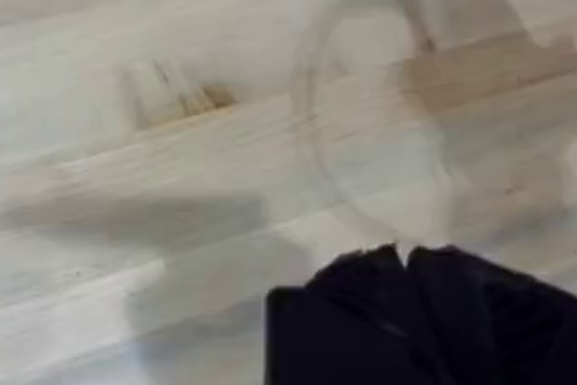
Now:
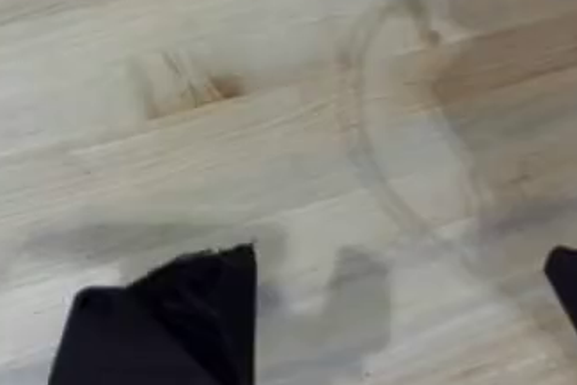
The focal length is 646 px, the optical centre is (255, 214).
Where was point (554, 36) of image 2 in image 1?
[549, 42]
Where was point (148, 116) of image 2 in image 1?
[137, 127]
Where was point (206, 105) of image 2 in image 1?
[198, 115]
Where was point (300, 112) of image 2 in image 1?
[294, 121]
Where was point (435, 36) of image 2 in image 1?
[429, 43]
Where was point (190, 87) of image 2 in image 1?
[181, 97]
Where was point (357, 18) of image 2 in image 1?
[352, 24]
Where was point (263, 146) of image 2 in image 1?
[256, 156]
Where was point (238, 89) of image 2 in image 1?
[231, 98]
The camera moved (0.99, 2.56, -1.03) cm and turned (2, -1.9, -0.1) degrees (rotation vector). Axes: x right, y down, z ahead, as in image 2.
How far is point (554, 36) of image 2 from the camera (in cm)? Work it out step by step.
Match in image 1: (549, 42)
Lens distortion: small
Without the rotation = (549, 42) rotated by (-2, 1.9, 0.1) degrees = (573, 64)
Shift in y = 64 - 36 = 28 px
Pixels from centre = 64 - 214 = -150 px
Depth = (focal length · move down - pixels from centre · move ahead) / shift = (646 · 2.56 - (-150) · (-1.03)) / 28 = (1653.76 - 154.5) / 28 = 1499.26 / 28 = 53.5 cm
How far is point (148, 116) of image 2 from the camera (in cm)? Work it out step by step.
Match in image 1: (137, 127)
Lens distortion: small
Without the rotation = (137, 127) rotated by (-2, 1.9, 0.1) degrees = (160, 150)
Shift in y = 150 - 116 = 34 px
Pixels from centre = 150 - 214 = -64 px
Depth = (focal length · move down - pixels from centre · move ahead) / shift = (646 · 2.56 - (-64) · (-1.03)) / 34 = (1653.76 - 65.92) / 34 = 1587.84 / 34 = 46.7 cm
